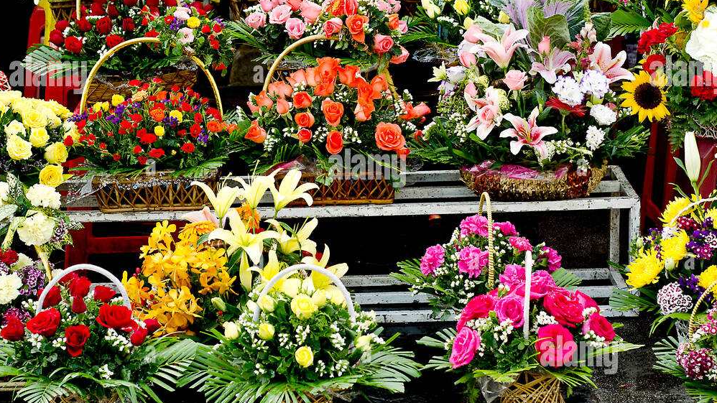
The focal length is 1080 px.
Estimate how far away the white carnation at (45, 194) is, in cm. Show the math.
Edges: (25, 195), (60, 200)
True size ≈ 12.3 cm
Size in pixels = √((60 − 25)² + (200 − 195)²) = 35 px
Distance from the camera = focal length × true size / size in pixels = 1080 × 12.3 / 35 = 379.5 cm
